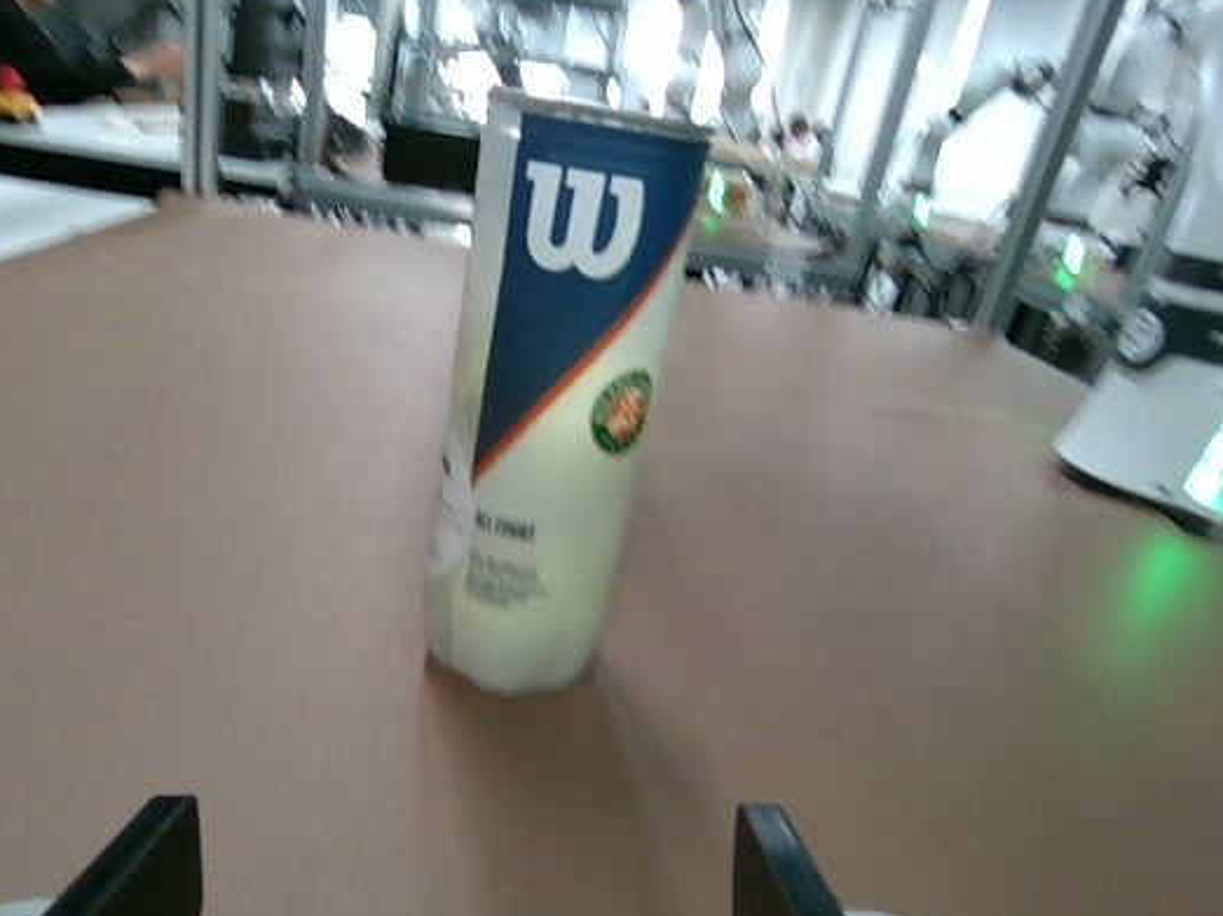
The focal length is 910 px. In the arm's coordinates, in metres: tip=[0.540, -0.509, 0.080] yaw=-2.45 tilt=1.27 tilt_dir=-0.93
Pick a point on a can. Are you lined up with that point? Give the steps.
Can: pixel (589, 188)
Spot straight below the gripper: below the picture
Offset right in the picture ≈ 0.014 m
Offset up in the picture ≈ 0.158 m
Picture right, in the arm's axes = (cos(yaw), sin(yaw)) = (cos(-2.45), sin(-2.45)) = (-0.770, -0.638)
Picture up, in the arm's axes = (-sin(yaw), cos(yaw)) = (0.638, -0.770)
Move = offset right * picture right + offset up * picture up = 0.014 * (-0.770, -0.638) + 0.158 * (0.638, -0.770) = (0.090, -0.131) m
Goal = tip + move = (0.540, -0.509) + (0.090, -0.131) = (0.630, -0.640) m
Distance to move = sqrt(0.090^2 + (-0.131)^2) = 0.159 m
Lined up (within 0.02 m)? 0.159 >= 0.02, so no
